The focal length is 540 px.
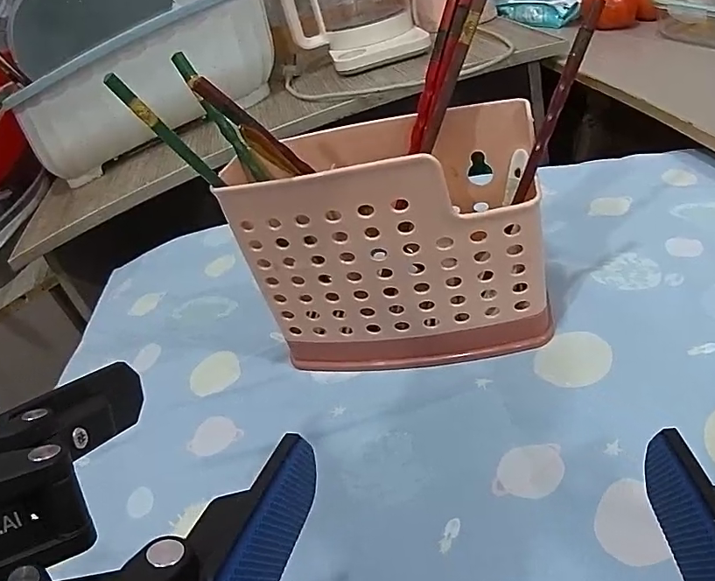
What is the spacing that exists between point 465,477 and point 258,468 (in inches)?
5.20

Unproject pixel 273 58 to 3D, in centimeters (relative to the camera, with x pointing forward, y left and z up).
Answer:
(73.5, 13.5, 33.3)

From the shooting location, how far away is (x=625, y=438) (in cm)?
26.2

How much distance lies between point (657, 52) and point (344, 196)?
0.58m

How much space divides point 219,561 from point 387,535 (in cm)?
21.5

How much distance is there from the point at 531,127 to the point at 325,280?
0.15 metres

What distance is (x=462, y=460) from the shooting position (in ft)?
0.94

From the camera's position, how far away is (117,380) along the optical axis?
0.15 metres

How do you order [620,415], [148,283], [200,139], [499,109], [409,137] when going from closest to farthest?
[620,415] → [499,109] → [409,137] → [148,283] → [200,139]

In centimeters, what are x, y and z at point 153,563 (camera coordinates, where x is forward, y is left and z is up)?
(7.2, 3.4, -4.1)

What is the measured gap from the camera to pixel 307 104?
0.67m

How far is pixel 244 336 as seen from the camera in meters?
0.44

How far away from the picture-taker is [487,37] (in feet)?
2.36

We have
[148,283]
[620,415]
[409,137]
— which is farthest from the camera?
[148,283]

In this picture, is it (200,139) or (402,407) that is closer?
(402,407)

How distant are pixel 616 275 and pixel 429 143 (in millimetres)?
174

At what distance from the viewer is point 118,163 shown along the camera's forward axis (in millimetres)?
753

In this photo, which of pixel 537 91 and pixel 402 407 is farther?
pixel 537 91

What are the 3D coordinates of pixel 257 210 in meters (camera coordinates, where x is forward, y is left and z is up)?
(0.308, 0.058, 0.045)

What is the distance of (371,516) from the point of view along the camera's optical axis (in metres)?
0.28

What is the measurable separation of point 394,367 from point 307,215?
12.1cm

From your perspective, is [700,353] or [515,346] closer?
[700,353]

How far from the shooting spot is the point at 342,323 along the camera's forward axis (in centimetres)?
35.1
